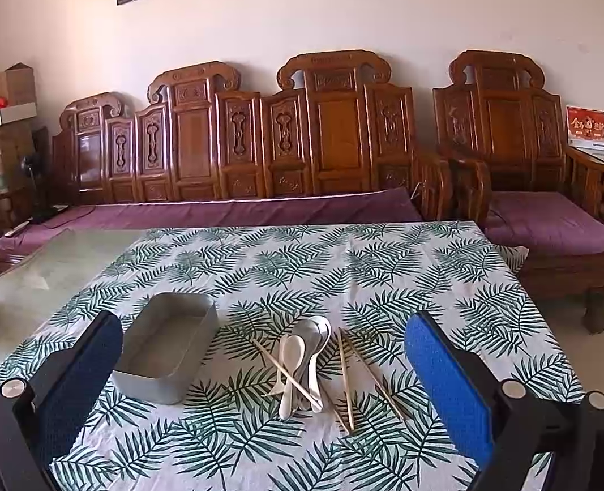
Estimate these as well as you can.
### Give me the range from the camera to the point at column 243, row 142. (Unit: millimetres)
Estimated at 1565 millimetres.

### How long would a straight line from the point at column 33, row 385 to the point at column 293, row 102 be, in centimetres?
~158.4 centimetres

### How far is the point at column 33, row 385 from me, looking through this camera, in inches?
I'd estimate 2.6 inches.

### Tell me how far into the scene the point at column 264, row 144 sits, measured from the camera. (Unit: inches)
I'd estimate 61.2 inches.

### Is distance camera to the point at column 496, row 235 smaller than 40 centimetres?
No

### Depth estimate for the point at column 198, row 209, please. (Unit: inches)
58.4 inches or so.

